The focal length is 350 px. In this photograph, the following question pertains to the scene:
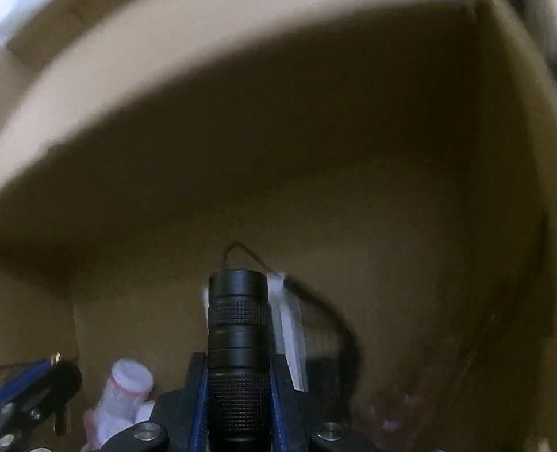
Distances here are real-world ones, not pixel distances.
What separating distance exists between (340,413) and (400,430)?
3.2cm

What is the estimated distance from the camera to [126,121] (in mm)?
108

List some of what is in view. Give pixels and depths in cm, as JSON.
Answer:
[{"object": "black flashlight", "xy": [239, 395], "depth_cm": 9.4}, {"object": "white bottle", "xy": [126, 389], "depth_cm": 17.4}]

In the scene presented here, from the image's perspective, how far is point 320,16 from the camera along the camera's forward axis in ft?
0.277

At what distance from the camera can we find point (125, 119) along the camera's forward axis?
0.106 m

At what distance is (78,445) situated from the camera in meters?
0.183

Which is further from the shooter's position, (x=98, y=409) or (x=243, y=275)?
(x=98, y=409)

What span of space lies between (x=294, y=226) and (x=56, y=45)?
24.2 cm

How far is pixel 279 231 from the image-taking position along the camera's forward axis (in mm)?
185

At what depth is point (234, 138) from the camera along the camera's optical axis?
0.137 metres

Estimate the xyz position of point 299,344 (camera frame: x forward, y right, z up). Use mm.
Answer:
(157, 10, -55)

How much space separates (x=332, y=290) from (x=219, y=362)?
0.084 metres

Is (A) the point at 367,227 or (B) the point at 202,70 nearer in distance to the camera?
(B) the point at 202,70

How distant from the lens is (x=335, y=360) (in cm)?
15.7

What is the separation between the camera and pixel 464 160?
0.508ft

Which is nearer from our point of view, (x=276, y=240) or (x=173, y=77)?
(x=173, y=77)

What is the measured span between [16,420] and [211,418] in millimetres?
80

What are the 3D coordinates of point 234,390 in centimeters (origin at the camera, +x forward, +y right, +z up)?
(9.5, -1.2, -4.8)
